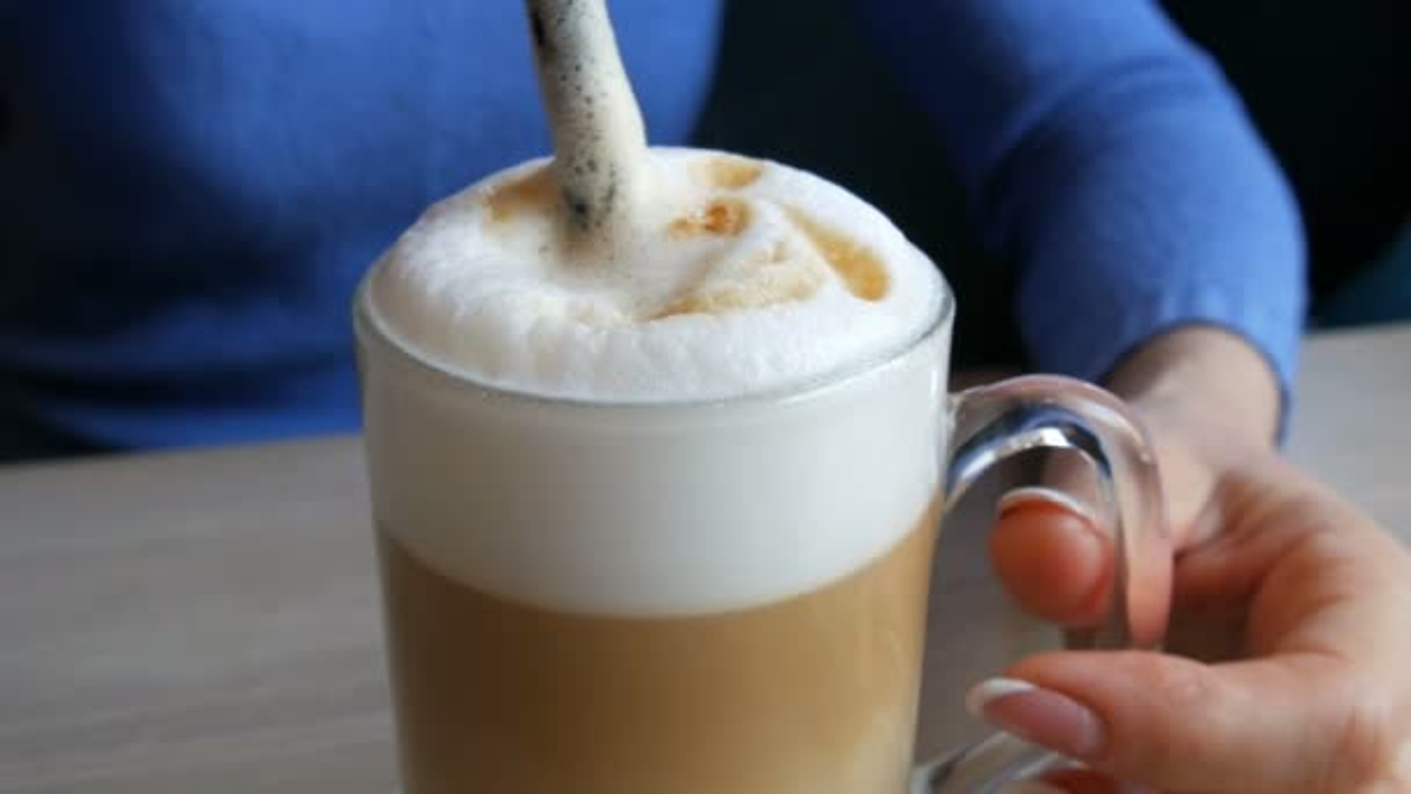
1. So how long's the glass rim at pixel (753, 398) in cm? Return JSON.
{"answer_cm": 7.5}
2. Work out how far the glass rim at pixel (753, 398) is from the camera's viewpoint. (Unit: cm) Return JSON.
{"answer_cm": 28.6}
